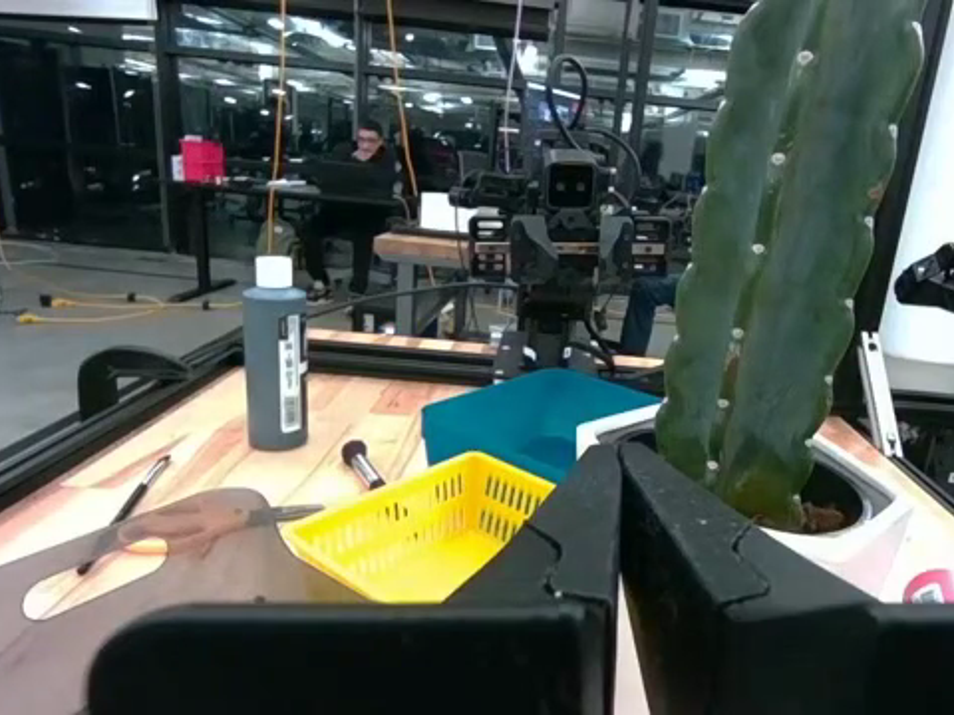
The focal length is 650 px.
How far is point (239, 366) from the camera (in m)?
0.749
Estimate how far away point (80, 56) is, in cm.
459.5
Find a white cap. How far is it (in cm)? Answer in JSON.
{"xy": [275, 269], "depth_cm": 53.4}
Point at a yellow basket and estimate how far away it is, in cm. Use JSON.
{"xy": [404, 543], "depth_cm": 41.1}
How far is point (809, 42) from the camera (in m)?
0.214
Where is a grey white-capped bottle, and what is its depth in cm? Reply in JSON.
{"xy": [275, 324], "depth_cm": 53.3}
